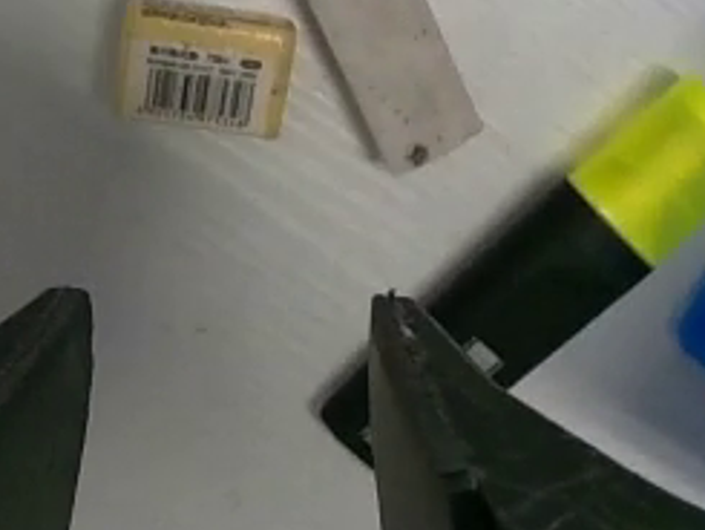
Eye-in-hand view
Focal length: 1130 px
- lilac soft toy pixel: lilac soft toy not visible
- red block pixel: not found
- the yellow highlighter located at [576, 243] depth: 9 in
